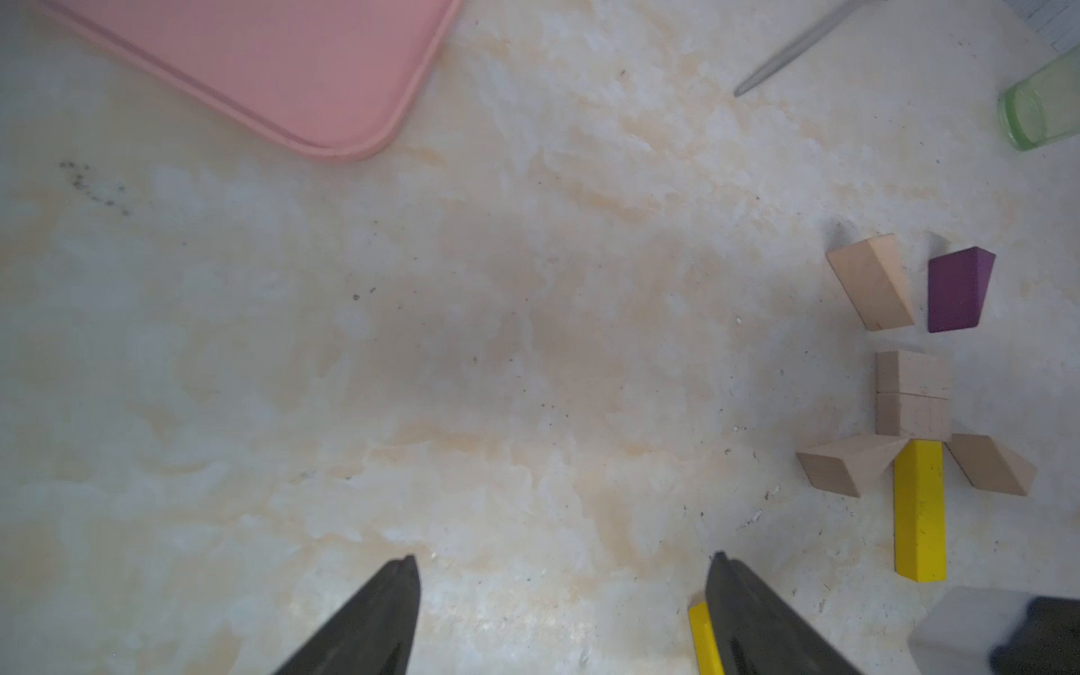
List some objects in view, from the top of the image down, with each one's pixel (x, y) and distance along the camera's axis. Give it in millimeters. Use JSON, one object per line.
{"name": "metal utensil", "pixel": [812, 35], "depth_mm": 273}
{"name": "pink plastic tray", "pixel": [339, 79], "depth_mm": 171}
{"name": "wooden block", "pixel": [870, 271], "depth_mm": 247}
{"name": "purple block", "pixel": [958, 282], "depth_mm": 280}
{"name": "wooden block", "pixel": [898, 372], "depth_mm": 257}
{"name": "wooden block", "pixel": [904, 415], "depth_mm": 255}
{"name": "wooden block", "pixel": [848, 466], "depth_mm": 215}
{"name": "yellow rectangular block", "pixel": [920, 544], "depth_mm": 249}

